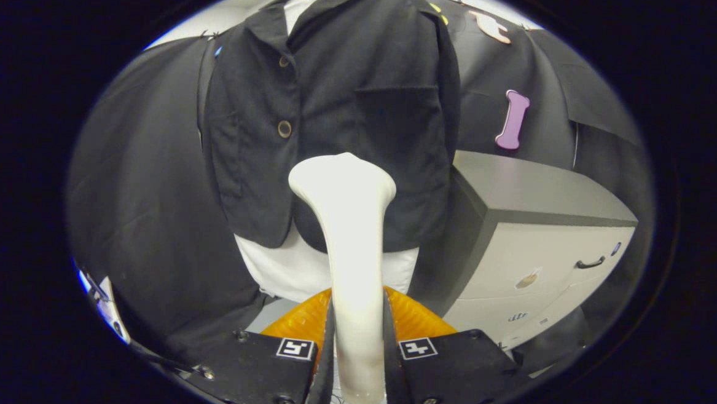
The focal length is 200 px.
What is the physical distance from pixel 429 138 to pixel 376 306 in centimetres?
21.3

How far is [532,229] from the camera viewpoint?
0.155 meters

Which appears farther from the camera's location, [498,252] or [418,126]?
[418,126]

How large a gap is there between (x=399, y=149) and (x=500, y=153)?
703 mm

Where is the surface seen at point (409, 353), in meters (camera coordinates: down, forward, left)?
(0.067, 0.055, -0.020)

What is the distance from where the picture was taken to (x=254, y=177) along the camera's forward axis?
27.1 centimetres

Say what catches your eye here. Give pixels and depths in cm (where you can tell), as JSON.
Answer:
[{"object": "black buttoned jacket", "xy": [344, 102], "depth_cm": 21.6}, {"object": "white torso form", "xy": [282, 275], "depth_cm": 33.8}, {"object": "white cabinet", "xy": [534, 249]}, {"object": "cream garment steamer", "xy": [351, 232], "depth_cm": 13.0}]

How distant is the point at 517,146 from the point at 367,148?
0.792 metres

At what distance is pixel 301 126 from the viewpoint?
233 millimetres

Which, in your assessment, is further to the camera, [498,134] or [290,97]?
[498,134]

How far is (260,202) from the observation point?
28.1 cm

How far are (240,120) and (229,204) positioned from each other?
6.59 inches

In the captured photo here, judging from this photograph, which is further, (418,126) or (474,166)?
(474,166)

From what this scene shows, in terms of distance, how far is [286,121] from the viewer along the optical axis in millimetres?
230

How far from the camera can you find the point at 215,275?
3.063 feet

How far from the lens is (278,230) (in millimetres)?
282

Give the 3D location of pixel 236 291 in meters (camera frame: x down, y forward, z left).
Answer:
(0.692, 1.073, 0.855)

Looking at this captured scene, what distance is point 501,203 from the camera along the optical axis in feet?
0.552
